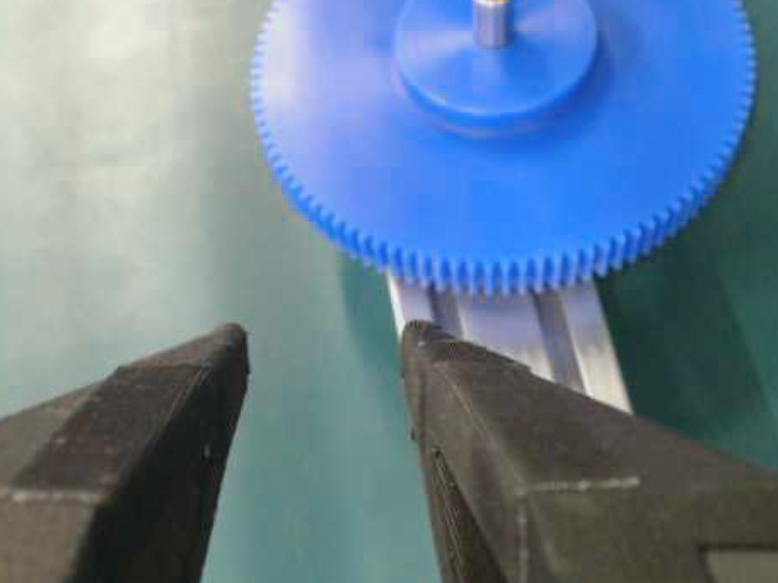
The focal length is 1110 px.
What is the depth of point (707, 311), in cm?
34.1
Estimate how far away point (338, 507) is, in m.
0.328
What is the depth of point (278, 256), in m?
0.372
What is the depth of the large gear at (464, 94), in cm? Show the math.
True size ~ 14.6 cm
Edge pixels: (253, 94), (753, 94)
Size in the image = 753 - 253 = 500 px
Depth = focal length * true size / size in the image = 1110 * 14.6 / 500 = 32.4 cm
